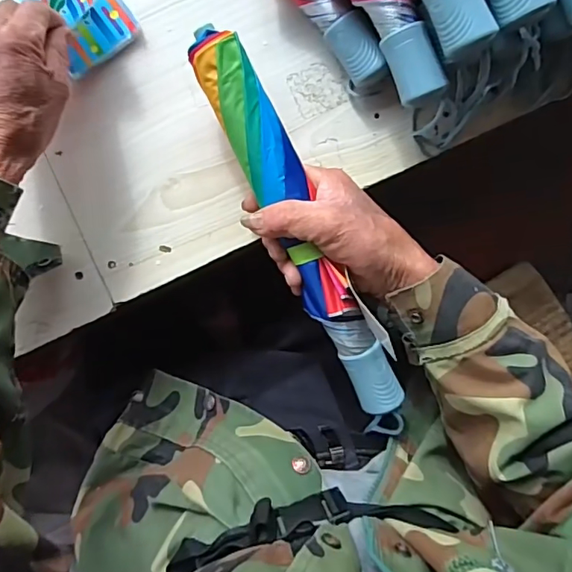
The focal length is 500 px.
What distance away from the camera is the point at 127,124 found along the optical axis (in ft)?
1.422

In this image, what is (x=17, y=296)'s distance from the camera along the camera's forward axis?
1.221ft

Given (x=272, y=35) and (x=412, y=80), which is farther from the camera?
(x=272, y=35)

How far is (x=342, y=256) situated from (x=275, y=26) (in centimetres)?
22.5

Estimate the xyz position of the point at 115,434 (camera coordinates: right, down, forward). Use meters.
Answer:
(-0.180, 0.148, 0.525)

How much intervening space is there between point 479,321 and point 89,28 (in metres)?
0.416

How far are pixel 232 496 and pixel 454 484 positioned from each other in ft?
0.634

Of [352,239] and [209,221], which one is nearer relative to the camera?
[352,239]

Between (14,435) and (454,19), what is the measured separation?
42.6 cm

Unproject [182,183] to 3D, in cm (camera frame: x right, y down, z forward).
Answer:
(-9.7, -9.8, 44.2)

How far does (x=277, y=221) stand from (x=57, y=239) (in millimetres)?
209

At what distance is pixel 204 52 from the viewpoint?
0.356 m

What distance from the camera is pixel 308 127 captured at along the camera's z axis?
1.455 feet

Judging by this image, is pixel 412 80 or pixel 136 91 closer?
pixel 412 80

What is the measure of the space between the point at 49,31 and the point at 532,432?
46.6cm

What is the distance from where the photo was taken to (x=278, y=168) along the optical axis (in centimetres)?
38.9

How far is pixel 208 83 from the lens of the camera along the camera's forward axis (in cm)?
36.8

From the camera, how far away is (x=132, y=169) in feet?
1.439

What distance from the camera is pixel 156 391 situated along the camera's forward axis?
0.534 metres

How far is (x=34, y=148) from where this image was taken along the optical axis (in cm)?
33.5

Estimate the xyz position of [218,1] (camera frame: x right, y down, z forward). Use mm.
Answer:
(-63, -267, 427)
